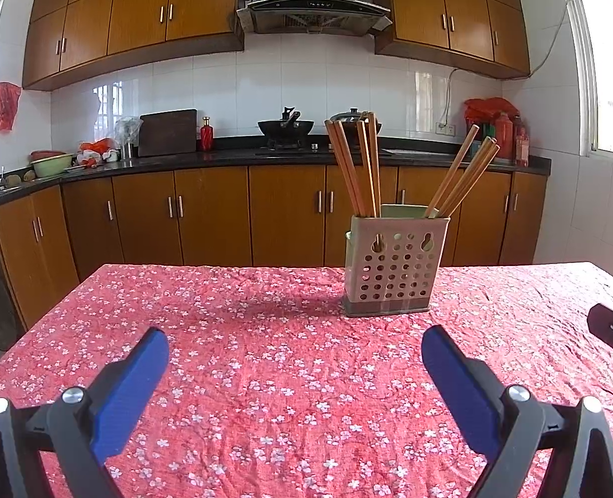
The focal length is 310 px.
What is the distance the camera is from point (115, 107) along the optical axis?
1.727 meters

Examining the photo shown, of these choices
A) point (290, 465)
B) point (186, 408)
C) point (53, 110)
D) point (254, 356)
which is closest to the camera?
point (290, 465)

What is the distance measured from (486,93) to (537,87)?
0.465 metres

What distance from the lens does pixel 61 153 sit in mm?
1621

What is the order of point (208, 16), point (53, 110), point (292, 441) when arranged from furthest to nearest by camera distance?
point (53, 110) > point (208, 16) > point (292, 441)

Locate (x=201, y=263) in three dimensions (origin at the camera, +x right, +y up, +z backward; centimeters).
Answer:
(-56.4, -7.8, -159.4)

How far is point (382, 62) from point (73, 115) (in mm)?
2332

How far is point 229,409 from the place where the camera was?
0.257 meters

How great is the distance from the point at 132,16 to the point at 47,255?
1.477 m

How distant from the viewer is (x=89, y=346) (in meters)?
0.310

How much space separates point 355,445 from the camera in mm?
223

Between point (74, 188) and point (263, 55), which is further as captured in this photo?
point (263, 55)

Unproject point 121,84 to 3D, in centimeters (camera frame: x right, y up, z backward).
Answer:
(-131.2, 117.6, -167.6)

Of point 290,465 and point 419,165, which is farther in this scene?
point 419,165

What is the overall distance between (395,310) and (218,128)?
183.6cm

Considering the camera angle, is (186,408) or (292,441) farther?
(186,408)

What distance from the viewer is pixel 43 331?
316 millimetres

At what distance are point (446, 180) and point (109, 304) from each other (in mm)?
511

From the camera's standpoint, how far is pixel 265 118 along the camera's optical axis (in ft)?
6.147

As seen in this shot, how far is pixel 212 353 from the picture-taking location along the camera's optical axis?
1.096ft

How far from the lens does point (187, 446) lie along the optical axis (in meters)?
0.210

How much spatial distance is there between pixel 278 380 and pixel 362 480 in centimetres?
14.2

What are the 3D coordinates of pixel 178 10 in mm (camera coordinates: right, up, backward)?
(-721, 1367, -1247)
